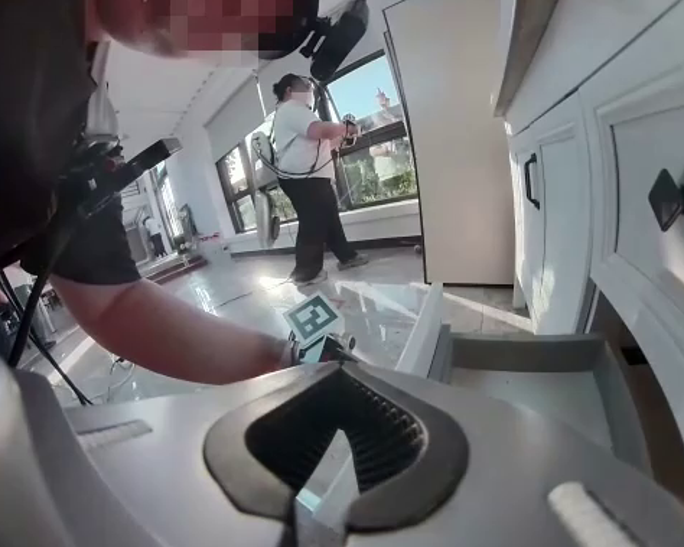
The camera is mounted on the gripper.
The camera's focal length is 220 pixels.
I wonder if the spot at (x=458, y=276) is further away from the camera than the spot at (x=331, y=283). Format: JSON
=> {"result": false}
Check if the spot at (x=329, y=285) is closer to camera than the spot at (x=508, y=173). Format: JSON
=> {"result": false}
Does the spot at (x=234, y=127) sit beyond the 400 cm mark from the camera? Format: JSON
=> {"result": false}
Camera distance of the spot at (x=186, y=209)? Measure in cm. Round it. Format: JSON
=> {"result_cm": 423}
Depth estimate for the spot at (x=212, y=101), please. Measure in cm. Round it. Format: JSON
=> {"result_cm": 262}
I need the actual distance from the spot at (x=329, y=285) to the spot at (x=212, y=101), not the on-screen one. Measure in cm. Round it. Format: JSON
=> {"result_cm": 367}
